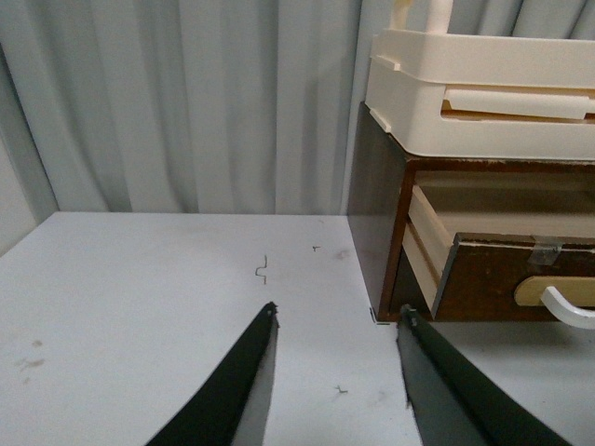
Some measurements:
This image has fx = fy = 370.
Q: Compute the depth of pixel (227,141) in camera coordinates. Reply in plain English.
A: Roughly 62.6 cm from the viewpoint.
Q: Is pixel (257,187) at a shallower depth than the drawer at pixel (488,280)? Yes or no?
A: No.
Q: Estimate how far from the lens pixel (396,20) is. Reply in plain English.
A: It's about 46.9 cm away.
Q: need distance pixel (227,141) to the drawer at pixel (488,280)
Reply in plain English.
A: 47.3 cm
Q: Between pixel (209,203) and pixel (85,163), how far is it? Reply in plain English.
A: 22.1 cm or so.
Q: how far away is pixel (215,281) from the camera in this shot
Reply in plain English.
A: It's roughly 53.3 cm from the lens.
